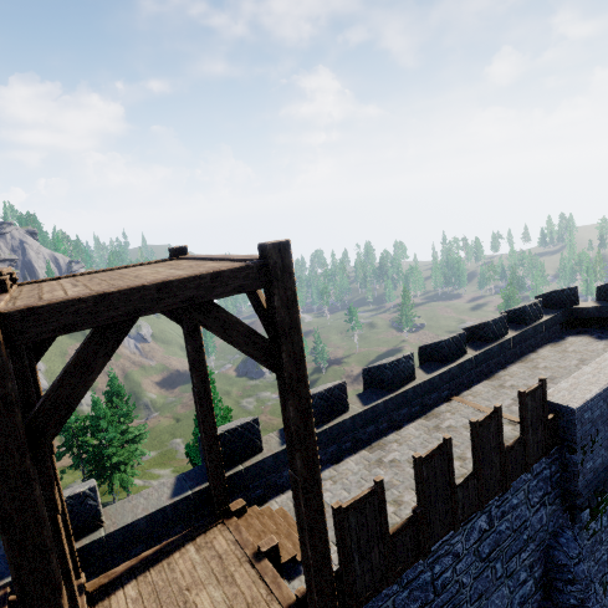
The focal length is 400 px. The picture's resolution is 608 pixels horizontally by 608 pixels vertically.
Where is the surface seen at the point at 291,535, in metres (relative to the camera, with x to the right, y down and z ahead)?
(-0.30, 4.97, 9.02)

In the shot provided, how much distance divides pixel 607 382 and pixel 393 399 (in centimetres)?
616

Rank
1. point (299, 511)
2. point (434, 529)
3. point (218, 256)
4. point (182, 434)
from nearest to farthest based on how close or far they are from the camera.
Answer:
point (299, 511) < point (218, 256) < point (434, 529) < point (182, 434)

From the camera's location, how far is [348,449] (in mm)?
12180

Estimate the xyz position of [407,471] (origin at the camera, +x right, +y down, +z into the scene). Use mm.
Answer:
(2694, 4401, 11055)

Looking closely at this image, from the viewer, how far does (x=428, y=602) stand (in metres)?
9.08

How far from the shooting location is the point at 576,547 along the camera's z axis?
11.9 metres

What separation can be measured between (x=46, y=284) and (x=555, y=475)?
1353 cm

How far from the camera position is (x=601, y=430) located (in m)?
12.3

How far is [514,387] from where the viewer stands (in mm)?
14963

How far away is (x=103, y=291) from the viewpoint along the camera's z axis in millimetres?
3677

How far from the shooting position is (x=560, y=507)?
12283 millimetres

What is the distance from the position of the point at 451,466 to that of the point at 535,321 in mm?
12084

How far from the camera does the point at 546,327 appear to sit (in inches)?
732

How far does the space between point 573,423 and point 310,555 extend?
367 inches

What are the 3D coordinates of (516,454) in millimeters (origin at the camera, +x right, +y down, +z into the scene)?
(5287, 3722, 10564)

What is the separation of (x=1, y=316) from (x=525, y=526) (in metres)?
12.8

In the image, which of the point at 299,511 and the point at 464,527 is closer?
the point at 299,511

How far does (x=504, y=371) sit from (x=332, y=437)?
847cm

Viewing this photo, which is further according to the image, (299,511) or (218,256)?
(218,256)

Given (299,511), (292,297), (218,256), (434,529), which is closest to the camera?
(292,297)

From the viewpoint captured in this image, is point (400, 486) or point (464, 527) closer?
point (464, 527)

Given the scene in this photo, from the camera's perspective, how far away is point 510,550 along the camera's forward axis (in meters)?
10.9
